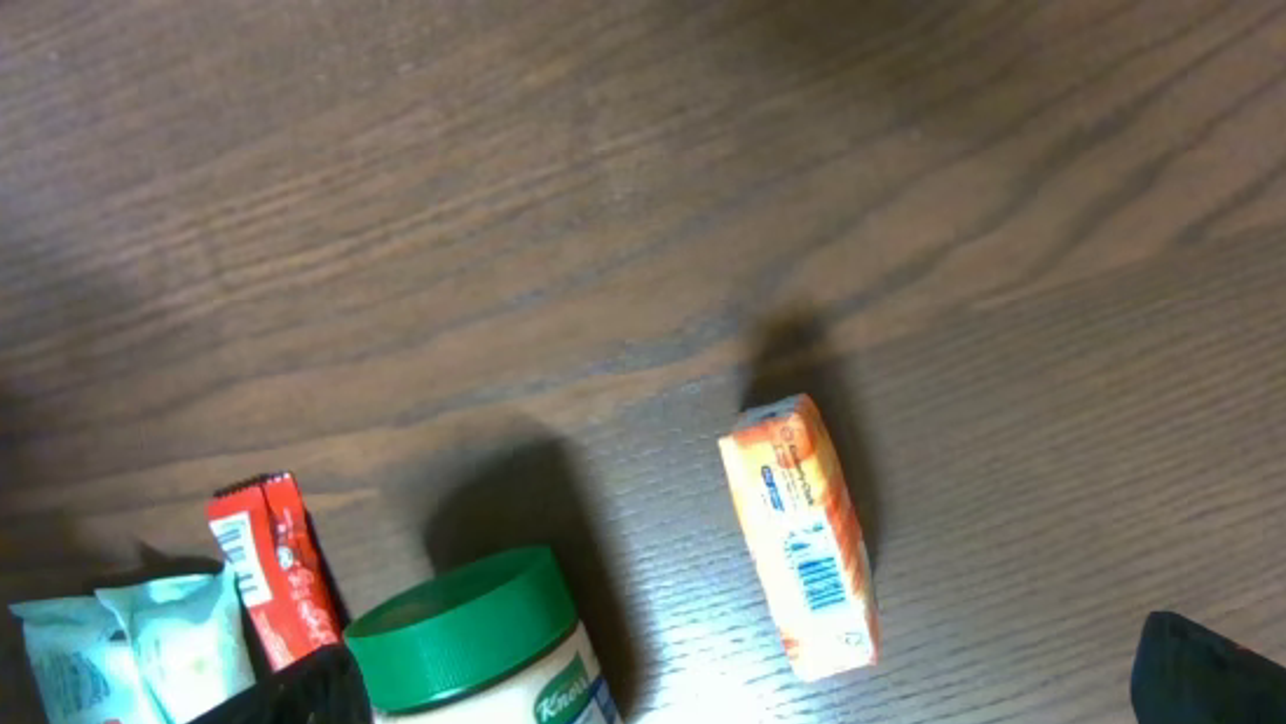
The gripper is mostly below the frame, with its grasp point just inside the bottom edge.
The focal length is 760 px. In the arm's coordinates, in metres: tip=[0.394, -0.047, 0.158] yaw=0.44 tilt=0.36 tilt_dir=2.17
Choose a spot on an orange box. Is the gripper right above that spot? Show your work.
Orange box: pixel (792, 502)
Going straight down, the gripper lands at: (757, 515)
Gap right in the image: about 0.010 m
Gap up in the image: about 0.004 m
Image right, in the arm's axes = (cos(yaw), sin(yaw)) = (cos(0.44), sin(0.44)) = (0.905, 0.426)
Image up, in the arm's axes = (-sin(yaw), cos(yaw)) = (-0.426, 0.905)
Move = gap right * image right + gap up * image up = 0.010 * (0.905, 0.426) + 0.004 * (-0.426, 0.905) = (0.007, 0.008) m
Goal = tip + move = (0.394, -0.047) + (0.007, 0.008) = (0.401, -0.039) m
Distance to move = sqrt(0.007^2 + 0.008^2) = 0.011 m
Lined up (within 0.02 m)? 0.011 < 0.02, so yes
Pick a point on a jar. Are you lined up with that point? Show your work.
Jar: pixel (495, 713)
Going straight down, the gripper lands at: (757, 515)
Gap right in the image: about -0.071 m
Gap up in the image: about -0.055 m
Image right, in the arm's axes = (cos(yaw), sin(yaw)) = (cos(0.44), sin(0.44)) = (0.905, 0.426)
Image up, in the arm's axes = (-sin(yaw), cos(yaw)) = (-0.426, 0.905)
Move = gap right * image right + gap up * image up = -0.071 * (0.905, 0.426) + (-0.055) * (-0.426, 0.905) = (-0.041, -0.080) m
Goal = tip + move = (0.394, -0.047) + (-0.041, -0.080) = (0.353, -0.127) m
Distance to move = sqrt((-0.041)^2 + (-0.080)^2) = 0.090 m
Lined up (within 0.02 m)? 0.090 >= 0.02, so no
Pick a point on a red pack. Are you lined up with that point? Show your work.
Red pack: pixel (256, 511)
Going straight down, the gripper lands at: (757, 515)
Gap right in the image: about -0.179 m
Gap up in the image: about -0.012 m
Image right, in the arm's axes = (cos(yaw), sin(yaw)) = (cos(0.44), sin(0.44)) = (0.905, 0.426)
Image up, in the arm's axes = (-sin(yaw), cos(yaw)) = (-0.426, 0.905)
Move = gap right * image right + gap up * image up = -0.179 * (0.905, 0.426) + (-0.012) * (-0.426, 0.905) = (-0.157, -0.087) m
Goal = tip + move = (0.394, -0.047) + (-0.157, -0.087) = (0.237, -0.134) m
Distance to move = sqrt((-0.157)^2 + (-0.087)^2) = 0.179 m
Lined up (within 0.02 m)? 0.179 >= 0.02, so no
